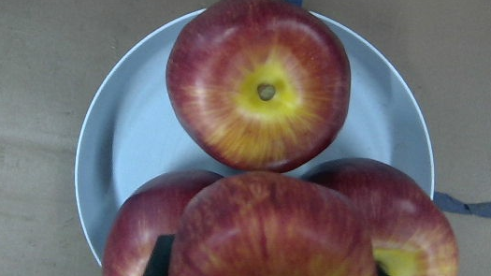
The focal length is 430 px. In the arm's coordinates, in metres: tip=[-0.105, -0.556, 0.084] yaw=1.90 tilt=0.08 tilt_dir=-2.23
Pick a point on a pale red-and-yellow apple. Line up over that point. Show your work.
Pale red-and-yellow apple: at (414, 244)
Going straight down, the gripper lands at: (251, 197)
Gap right in the picture ~ 0.062 m
Gap up in the picture ~ 0.000 m
Picture right, in the arm's axes = (cos(yaw), sin(yaw)) = (cos(1.90), sin(1.90)) = (-0.323, 0.946)
Picture up, in the arm's axes = (-sin(yaw), cos(yaw)) = (-0.946, -0.323)
Move = gap right * picture right + gap up * picture up = 0.062 * (-0.323, 0.946) + 0.000 * (-0.946, -0.323) = (-0.020, 0.059) m
Goal = tip + move = (-0.105, -0.556) + (-0.020, 0.059) = (-0.125, -0.497) m
Distance to move = sqrt((-0.020)**2 + 0.059**2) = 0.062 m
Lined up to begin with (within 0.02 m)? 0.062 >= 0.02, so no
